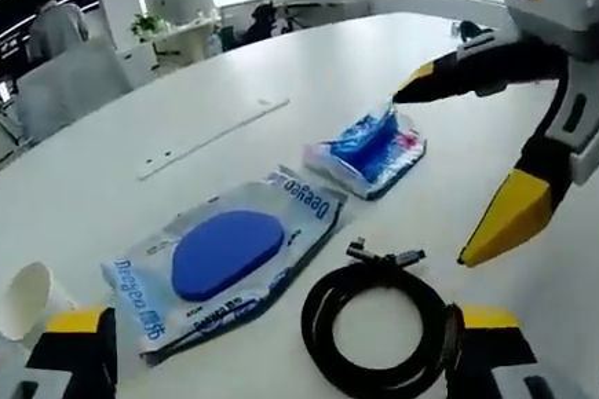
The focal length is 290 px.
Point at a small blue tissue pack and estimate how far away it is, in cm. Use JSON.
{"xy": [376, 150], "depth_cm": 32.2}
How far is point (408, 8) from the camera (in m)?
1.89
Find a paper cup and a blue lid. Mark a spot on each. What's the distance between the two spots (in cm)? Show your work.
Paper cup: at (33, 299), depth ≈ 15.1 cm
Blue lid: at (236, 241), depth ≈ 25.4 cm
Difference across the image ≈ 15.1 cm
Depth difference = 25.4 - 15.1 = 10.3 cm
Distance = √(difference across the image² + depth difference²) = √(15.1² + 10.3²) = 18.3 cm
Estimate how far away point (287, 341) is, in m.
0.19
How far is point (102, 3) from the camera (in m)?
3.93
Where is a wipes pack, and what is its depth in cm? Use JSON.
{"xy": [303, 209], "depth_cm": 27.1}
